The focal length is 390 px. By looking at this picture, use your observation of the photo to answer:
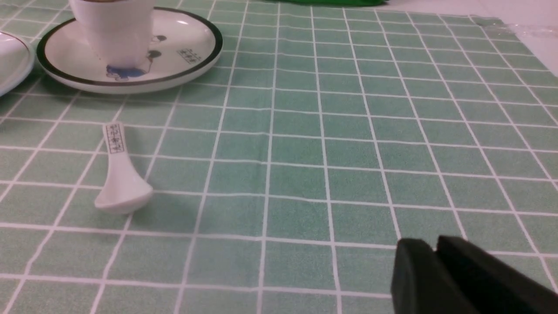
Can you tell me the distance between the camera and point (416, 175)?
1.100 ft

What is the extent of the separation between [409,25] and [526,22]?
19.1 centimetres

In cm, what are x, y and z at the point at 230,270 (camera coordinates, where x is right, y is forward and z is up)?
(-3.7, 25.7, -6.9)

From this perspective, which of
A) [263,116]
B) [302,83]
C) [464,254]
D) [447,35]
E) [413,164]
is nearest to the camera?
[464,254]

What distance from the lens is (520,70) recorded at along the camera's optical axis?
48.4cm

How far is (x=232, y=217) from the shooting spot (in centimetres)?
28.9

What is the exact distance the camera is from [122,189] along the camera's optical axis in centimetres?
28.7

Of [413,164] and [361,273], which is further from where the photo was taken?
[413,164]

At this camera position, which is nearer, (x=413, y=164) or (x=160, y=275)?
(x=160, y=275)

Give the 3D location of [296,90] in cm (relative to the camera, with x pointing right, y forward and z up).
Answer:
(1.0, 42.1, 7.8)

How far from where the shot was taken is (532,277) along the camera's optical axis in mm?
267

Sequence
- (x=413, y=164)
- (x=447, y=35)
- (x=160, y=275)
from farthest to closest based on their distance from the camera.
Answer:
(x=447, y=35), (x=413, y=164), (x=160, y=275)

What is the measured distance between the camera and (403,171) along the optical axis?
1.110 ft

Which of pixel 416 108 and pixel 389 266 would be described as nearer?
pixel 389 266

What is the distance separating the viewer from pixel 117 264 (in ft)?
0.837

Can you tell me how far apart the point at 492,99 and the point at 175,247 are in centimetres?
36.4

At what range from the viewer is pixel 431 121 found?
0.394 meters

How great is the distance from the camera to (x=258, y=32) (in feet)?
1.715

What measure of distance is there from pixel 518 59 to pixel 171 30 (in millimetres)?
437

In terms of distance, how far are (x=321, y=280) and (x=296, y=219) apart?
2.07 inches

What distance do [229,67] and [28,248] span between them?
0.272 meters

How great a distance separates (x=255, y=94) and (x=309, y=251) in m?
0.200

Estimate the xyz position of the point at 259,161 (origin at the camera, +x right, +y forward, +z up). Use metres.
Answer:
(-0.023, 0.336, 0.002)
